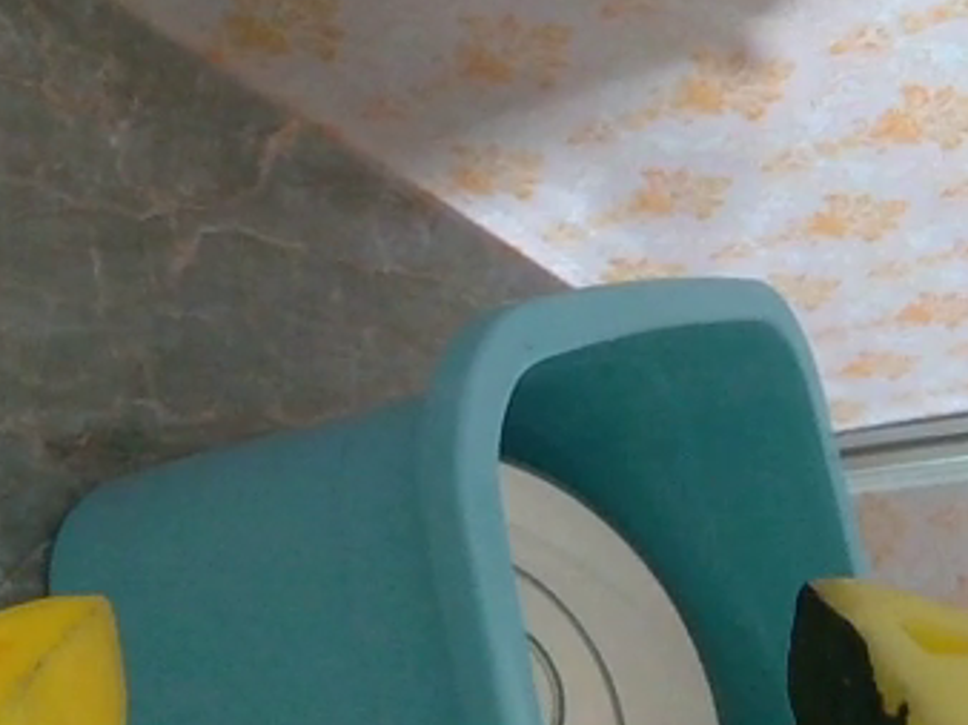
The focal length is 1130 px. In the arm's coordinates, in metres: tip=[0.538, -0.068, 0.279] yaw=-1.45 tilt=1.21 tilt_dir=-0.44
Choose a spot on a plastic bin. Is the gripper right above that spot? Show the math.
Plastic bin: pixel (293, 680)
Spot straight below the gripper: left of the picture
Gap right in the picture: about 0.127 m
Gap up in the picture: about 0.012 m
Picture right, in the arm's axes = (cos(yaw), sin(yaw)) = (cos(-1.45), sin(-1.45)) = (0.121, -0.993)
Picture up, in the arm's axes = (-sin(yaw), cos(yaw)) = (0.993, 0.121)
Move = gap right * picture right + gap up * picture up = 0.127 * (0.121, -0.993) + 0.012 * (0.993, 0.121) = (0.027, -0.125) m
New position = tip + move = (0.538, -0.068) + (0.027, -0.125) = (0.565, -0.193) m
Distance to move = sqrt(0.027^2 + (-0.125)^2) = 0.128 m
Lined up (within 0.02 m)? 0.128 >= 0.02, so no
